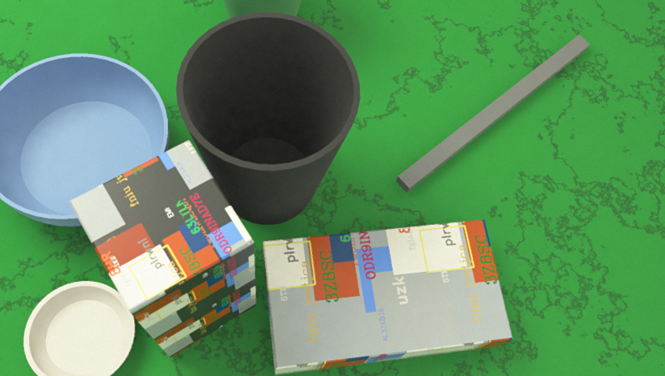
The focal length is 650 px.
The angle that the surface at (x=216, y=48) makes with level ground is 83 degrees.
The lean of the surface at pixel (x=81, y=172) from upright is 90 degrees.
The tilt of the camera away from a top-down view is 23 degrees.
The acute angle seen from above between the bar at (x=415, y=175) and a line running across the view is 41 degrees.
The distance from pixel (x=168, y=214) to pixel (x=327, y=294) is 119 millimetres.
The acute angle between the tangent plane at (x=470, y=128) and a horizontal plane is 0 degrees.
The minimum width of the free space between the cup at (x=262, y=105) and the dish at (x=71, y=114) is 23 millimetres.
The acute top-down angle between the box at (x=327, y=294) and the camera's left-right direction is 8 degrees.
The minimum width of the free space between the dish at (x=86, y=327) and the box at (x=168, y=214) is 5 millimetres.
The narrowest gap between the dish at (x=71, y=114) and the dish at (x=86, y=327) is 31 millimetres.
